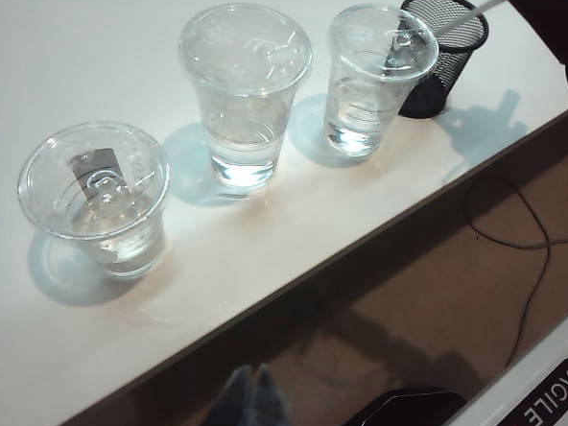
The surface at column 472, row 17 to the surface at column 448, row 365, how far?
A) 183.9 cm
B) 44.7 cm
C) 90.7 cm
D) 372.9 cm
C)
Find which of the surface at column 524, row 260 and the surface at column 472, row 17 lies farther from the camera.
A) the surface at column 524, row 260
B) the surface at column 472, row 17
A)
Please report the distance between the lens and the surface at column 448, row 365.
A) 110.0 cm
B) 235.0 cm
A)
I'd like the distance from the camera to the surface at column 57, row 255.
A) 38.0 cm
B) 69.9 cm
A)
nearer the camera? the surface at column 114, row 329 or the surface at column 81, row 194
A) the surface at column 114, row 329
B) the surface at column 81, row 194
B)
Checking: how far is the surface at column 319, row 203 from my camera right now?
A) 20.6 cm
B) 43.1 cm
B)
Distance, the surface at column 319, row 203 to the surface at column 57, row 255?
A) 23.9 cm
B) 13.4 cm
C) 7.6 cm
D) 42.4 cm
A)
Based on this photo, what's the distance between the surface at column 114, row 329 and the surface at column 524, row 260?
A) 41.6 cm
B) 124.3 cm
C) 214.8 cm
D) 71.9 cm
B)
